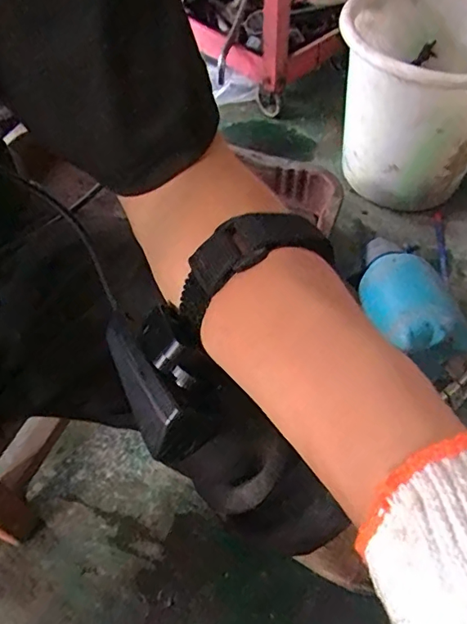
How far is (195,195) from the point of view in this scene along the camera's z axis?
0.229m

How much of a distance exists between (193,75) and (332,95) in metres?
0.942

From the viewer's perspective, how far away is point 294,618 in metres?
0.594

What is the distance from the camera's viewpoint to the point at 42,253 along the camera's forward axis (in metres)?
0.388

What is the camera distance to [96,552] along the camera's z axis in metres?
0.649

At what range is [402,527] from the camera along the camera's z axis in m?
0.106

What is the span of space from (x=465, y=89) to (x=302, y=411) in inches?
29.26

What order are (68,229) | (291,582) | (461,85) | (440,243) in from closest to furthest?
(68,229)
(291,582)
(461,85)
(440,243)

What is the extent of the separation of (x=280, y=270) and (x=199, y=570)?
563 millimetres

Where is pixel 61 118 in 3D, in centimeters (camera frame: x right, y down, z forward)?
(-7.4, -8.3, 23.1)

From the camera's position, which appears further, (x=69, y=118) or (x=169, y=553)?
(x=169, y=553)

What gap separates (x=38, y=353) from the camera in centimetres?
39.1

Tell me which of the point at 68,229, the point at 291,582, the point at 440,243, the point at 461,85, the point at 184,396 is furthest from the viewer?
the point at 440,243

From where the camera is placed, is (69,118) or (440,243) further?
(440,243)

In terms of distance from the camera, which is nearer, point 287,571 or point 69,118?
point 69,118

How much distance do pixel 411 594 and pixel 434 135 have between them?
2.816 feet

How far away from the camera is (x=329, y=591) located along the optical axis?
0.606 meters

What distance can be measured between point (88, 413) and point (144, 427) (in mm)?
192

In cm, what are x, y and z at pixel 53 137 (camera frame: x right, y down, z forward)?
(-8.1, -7.8, 24.0)

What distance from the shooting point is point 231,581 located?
2.044 ft

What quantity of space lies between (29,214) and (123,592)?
0.475 metres

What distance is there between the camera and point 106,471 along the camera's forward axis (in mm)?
712

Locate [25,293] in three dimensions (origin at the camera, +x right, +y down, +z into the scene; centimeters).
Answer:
(-15.3, -1.3, 38.9)
